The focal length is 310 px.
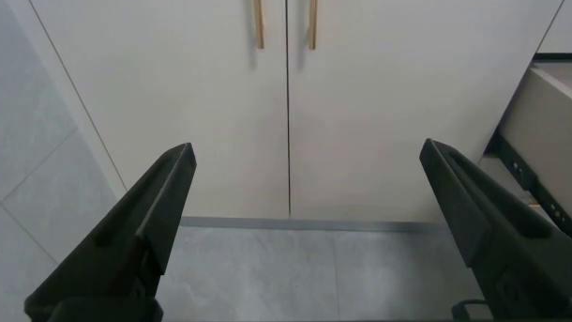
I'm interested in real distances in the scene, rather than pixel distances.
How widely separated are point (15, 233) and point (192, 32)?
42.4 centimetres

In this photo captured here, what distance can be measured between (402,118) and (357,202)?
0.246 m

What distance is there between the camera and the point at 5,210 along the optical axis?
0.460 meters

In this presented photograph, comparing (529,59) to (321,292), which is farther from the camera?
(321,292)

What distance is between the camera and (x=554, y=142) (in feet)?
1.536

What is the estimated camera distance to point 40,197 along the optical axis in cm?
52.2

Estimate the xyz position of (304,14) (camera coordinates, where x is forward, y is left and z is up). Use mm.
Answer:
(455, -27, 218)

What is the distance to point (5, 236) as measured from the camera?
1.510 feet

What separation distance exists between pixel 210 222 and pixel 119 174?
0.968 ft

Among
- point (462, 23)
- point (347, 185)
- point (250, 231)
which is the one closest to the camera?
point (462, 23)

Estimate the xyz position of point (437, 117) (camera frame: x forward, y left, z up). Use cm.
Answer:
(56.8, -28.2, 8.0)

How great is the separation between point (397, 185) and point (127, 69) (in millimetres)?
589

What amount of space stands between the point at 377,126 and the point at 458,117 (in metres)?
0.148

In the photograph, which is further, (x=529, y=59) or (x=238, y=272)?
(x=238, y=272)

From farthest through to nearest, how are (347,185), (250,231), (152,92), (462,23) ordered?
(250,231) → (347,185) → (152,92) → (462,23)

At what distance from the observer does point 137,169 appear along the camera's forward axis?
674 millimetres

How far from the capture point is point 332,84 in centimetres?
53.0

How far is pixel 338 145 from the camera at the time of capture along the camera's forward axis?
2.035 feet

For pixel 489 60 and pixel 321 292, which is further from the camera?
pixel 321 292

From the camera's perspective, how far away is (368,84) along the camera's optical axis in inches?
20.75

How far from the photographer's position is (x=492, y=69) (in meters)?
0.503

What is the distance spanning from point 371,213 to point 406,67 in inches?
15.18

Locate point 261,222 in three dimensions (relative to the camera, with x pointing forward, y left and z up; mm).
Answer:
(877, 73, -176)
